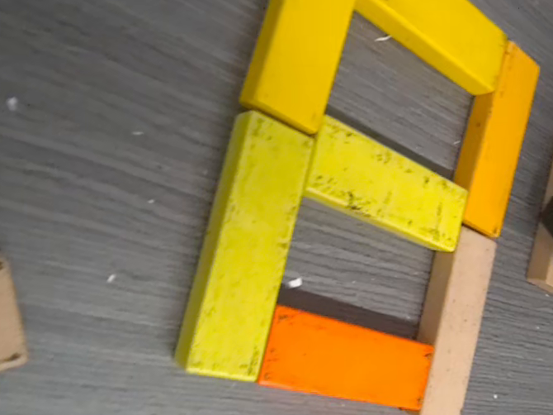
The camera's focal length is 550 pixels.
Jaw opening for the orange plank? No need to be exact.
0.03 meters
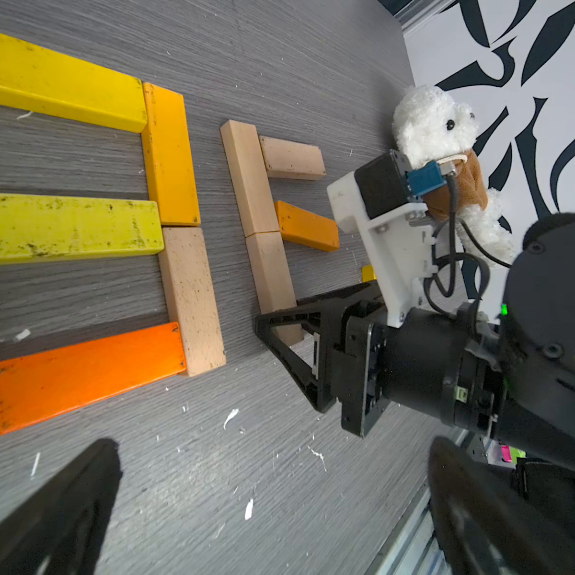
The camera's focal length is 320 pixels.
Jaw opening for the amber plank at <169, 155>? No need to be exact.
0.03 meters
